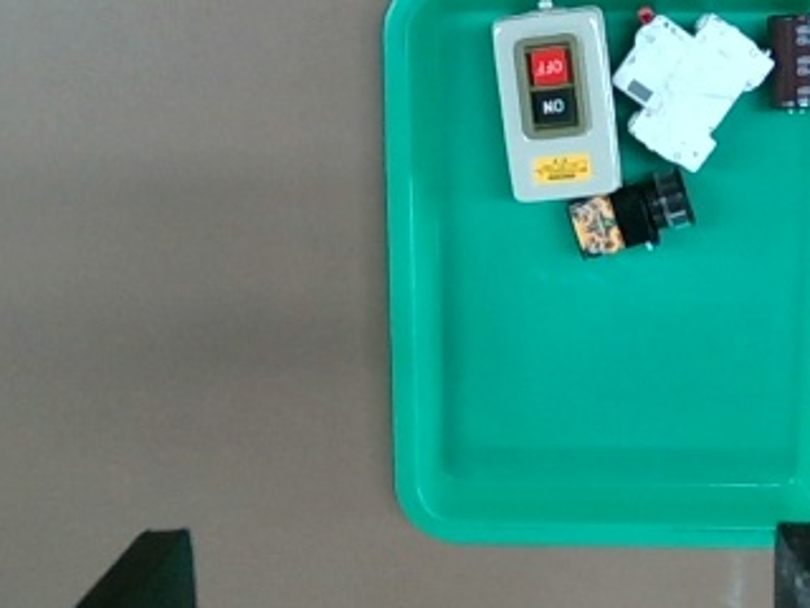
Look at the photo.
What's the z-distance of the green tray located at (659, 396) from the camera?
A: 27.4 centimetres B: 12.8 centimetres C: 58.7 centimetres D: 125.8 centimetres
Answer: C
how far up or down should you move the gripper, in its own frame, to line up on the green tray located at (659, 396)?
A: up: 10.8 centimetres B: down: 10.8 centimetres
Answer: B
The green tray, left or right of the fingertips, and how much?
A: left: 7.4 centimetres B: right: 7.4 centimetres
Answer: B
